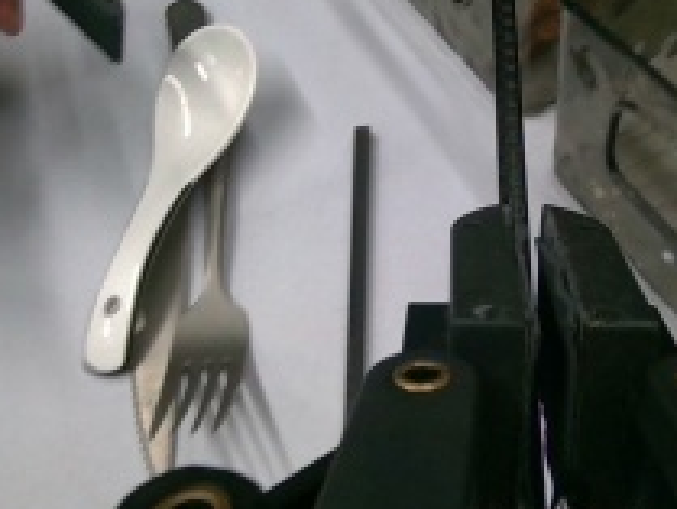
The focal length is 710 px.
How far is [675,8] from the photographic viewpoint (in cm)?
21.6

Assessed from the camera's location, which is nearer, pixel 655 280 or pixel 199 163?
pixel 655 280

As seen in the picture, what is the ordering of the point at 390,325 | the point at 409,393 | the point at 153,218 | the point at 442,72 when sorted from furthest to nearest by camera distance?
the point at 442,72 > the point at 153,218 > the point at 390,325 > the point at 409,393

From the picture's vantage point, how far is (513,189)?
0.100 m

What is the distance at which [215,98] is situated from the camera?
272 mm

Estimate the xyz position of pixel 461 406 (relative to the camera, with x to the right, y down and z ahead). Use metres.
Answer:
(0.011, 0.014, 0.064)

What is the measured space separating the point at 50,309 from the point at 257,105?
0.362ft

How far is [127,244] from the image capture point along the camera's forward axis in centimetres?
24.8

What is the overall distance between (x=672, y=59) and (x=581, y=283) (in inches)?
7.78

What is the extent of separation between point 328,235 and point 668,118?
12.6 centimetres

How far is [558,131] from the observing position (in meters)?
0.227

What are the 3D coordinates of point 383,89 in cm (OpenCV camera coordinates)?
(2.0, -6.9, 29.2)

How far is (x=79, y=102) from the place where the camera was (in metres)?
0.323

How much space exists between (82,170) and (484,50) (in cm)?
16.6

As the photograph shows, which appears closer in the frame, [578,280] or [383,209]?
[578,280]

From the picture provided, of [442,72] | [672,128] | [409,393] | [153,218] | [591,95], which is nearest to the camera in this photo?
[409,393]

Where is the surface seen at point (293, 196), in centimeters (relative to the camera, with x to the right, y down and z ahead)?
(-1.6, -2.2, 26.7)

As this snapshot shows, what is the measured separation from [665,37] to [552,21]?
0.040 meters

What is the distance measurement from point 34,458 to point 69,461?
0.038 feet

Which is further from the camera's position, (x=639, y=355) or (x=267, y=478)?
(x=267, y=478)

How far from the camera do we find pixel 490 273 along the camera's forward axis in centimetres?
8.1

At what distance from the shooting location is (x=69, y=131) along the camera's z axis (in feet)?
1.028

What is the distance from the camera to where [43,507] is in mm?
218
